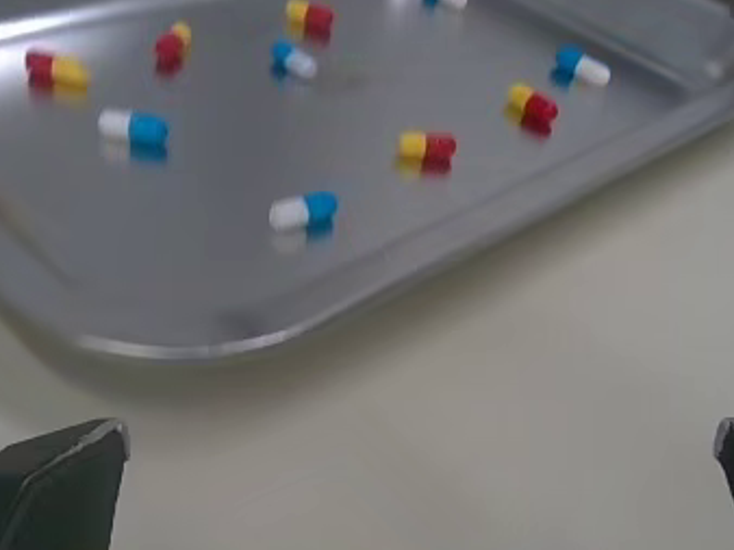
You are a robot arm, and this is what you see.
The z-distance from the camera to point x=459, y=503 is 169 mm.
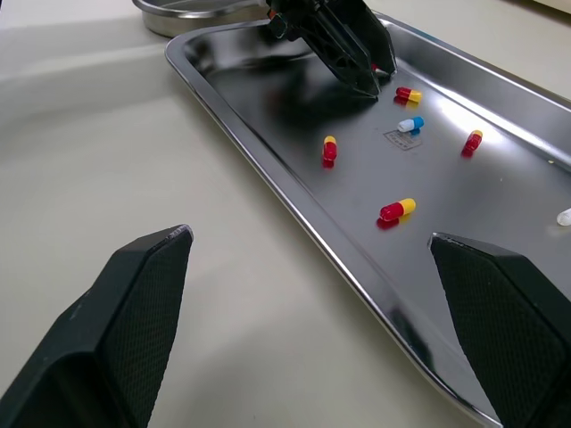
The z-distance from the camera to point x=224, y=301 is 138 mm.
